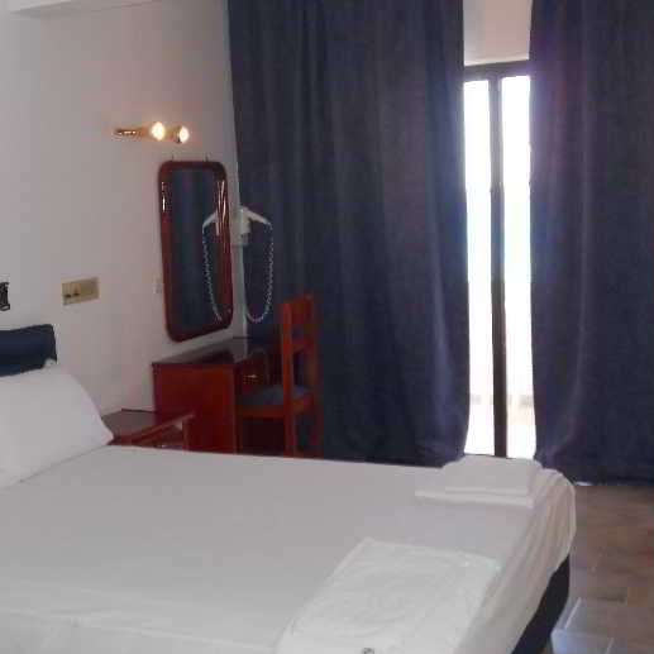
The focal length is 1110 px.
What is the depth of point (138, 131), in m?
5.207
